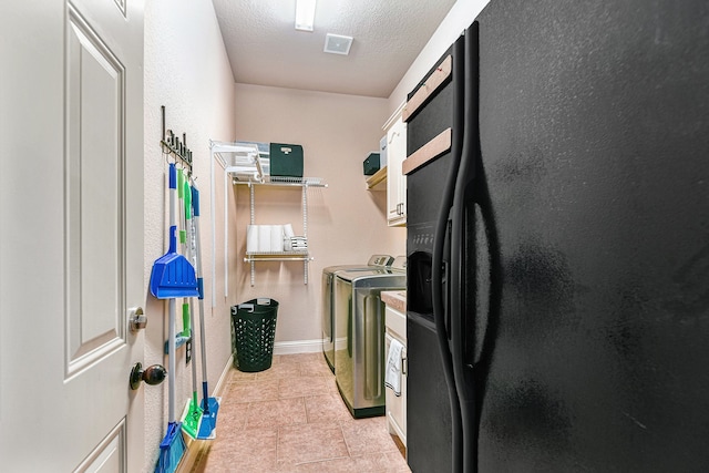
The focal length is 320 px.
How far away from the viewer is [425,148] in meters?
1.00

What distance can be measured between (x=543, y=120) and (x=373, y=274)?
198 centimetres

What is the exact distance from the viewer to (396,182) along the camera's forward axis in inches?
95.0

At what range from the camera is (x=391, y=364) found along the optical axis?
179 centimetres

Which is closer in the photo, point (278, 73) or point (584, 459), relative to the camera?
point (584, 459)

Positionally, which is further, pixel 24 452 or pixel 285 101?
pixel 285 101

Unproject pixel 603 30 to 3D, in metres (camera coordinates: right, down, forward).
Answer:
(0.35, -0.29, 0.45)

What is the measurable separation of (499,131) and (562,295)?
35 centimetres

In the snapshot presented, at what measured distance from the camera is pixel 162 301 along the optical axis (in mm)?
1352

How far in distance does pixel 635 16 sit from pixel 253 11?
8.77 feet

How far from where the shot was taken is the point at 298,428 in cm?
209

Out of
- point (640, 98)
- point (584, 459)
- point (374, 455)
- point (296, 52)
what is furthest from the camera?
point (296, 52)

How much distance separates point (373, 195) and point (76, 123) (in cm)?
335

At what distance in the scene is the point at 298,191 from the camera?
3629mm

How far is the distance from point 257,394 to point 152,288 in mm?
1718

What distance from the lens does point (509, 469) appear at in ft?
2.12

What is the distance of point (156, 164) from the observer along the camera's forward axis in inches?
50.4

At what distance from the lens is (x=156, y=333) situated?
1.29 metres

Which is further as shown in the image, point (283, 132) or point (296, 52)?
point (283, 132)

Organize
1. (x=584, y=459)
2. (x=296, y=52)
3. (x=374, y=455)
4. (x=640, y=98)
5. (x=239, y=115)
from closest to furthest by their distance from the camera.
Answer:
(x=640, y=98) → (x=584, y=459) → (x=374, y=455) → (x=296, y=52) → (x=239, y=115)

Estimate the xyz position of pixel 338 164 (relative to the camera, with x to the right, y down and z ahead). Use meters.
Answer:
(-0.19, -0.84, 3.74)

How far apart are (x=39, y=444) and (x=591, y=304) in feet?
2.78

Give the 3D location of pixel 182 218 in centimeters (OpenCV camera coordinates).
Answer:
(-82, -8, 153)
